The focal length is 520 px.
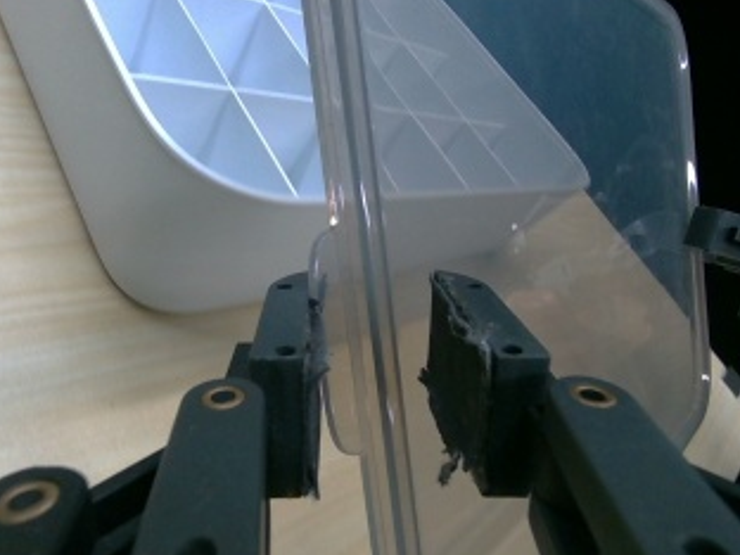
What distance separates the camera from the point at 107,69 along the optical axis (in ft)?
0.501

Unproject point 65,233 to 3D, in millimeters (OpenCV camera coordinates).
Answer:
(-117, -17, 189)

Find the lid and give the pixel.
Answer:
[591,171]

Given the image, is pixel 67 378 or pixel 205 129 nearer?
pixel 67 378

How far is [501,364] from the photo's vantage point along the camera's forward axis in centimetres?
7.6

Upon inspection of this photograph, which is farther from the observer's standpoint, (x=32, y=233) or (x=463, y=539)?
(x=32, y=233)

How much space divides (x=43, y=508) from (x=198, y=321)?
15.7 centimetres

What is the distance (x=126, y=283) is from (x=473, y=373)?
14.6 cm

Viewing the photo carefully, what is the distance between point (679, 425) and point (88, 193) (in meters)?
0.313

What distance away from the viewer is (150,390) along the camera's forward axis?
175 millimetres

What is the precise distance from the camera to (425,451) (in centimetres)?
13.5

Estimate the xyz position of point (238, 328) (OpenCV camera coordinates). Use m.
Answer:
(-0.055, 0.021, 0.213)

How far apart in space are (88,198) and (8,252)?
0.033 metres

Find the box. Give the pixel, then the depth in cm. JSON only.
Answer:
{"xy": [188, 231], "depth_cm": 16.0}

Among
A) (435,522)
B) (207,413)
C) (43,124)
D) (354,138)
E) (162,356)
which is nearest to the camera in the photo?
(207,413)

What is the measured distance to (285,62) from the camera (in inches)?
11.43

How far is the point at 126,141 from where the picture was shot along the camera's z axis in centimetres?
15.2

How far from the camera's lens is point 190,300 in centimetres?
19.3

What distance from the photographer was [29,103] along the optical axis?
0.698ft
